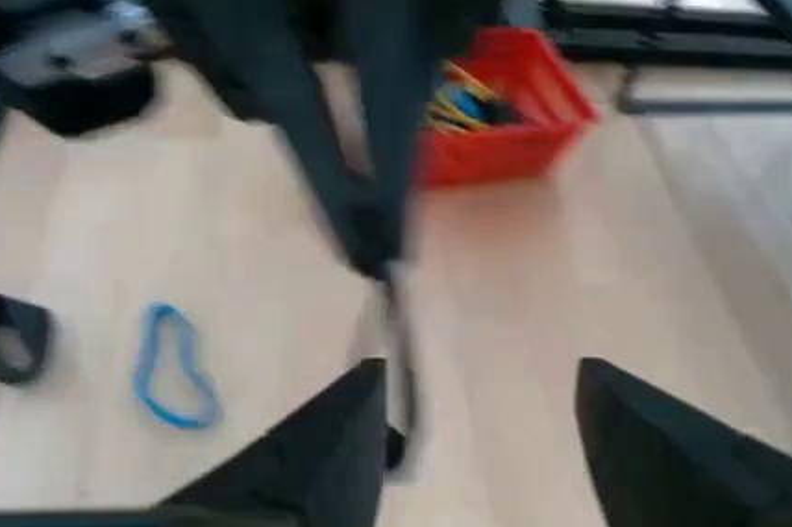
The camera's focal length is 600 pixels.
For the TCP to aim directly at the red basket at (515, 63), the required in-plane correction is 5.5 cm to the right and 5.1 cm up.
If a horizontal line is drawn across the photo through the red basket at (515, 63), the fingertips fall below it.
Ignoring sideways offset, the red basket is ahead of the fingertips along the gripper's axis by 41.4 cm.
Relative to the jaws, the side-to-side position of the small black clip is 22.7 cm to the left.
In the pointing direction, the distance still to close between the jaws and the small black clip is 18.1 cm.
